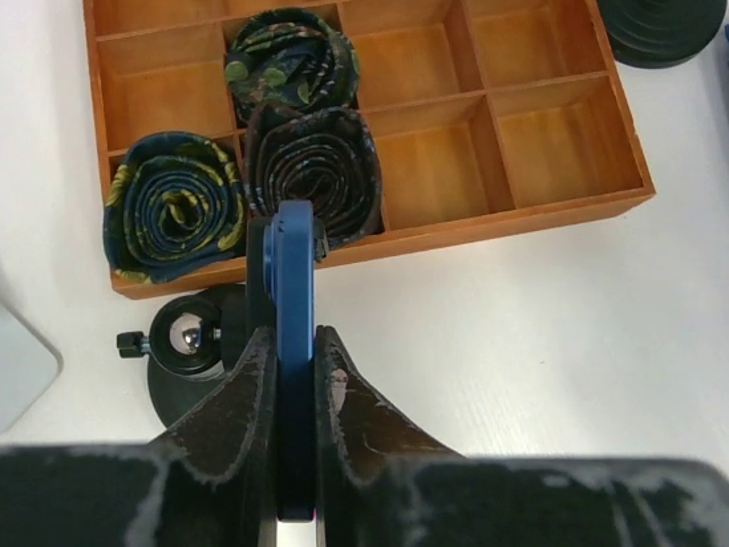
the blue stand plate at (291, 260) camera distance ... 118 millimeters
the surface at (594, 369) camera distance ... 405 millimeters
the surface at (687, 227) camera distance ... 431 millimeters
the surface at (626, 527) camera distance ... 34 millimeters
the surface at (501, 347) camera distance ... 401 millimeters
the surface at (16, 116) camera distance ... 397 millimeters
